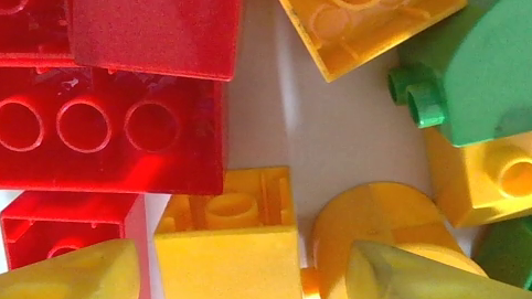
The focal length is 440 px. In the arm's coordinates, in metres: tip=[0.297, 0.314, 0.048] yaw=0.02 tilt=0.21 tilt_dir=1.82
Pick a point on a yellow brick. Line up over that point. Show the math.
Yellow brick: pixel (226, 248)
Going straight down, the gripper lands at: (245, 256)
Gap right in the image ~ -0.004 m
Gap up in the image ~ 0.002 m
Image right, in the arm's axes = (cos(yaw), sin(yaw)) = (cos(0.02), sin(0.02)) = (1.000, 0.020)
Image up, in the arm's axes = (-sin(yaw), cos(yaw)) = (-0.020, 1.000)
Move = gap right * image right + gap up * image up = -0.004 * (1.000, 0.020) + 0.002 * (-0.020, 1.000) = (-0.004, 0.002) m
Target = tip + move = (0.297, 0.314) + (-0.004, 0.002) = (0.293, 0.316) m
Distance to move = sqrt((-0.004)**2 + 0.002**2) = 0.004 m
Lined up to begin with (within 0.02 m)? 0.004 < 0.02, so yes
